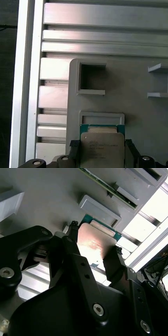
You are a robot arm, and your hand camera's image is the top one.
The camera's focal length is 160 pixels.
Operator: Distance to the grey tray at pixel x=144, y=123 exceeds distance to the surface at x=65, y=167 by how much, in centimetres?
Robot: It's 10.6 cm deeper.
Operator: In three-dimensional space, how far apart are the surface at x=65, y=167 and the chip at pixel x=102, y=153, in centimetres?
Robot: Around 5.8 cm.
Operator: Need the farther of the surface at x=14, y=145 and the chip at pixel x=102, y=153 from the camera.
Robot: The surface at x=14, y=145, by depth.
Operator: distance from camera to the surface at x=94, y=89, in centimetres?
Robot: It's 21.2 cm away.
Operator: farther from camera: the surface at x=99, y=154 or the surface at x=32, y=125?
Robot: The surface at x=32, y=125 sits farther back.
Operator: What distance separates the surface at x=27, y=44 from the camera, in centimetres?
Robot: It's roughly 22.8 cm from the lens.
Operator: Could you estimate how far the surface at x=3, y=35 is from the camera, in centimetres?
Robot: Around 112.2 cm.
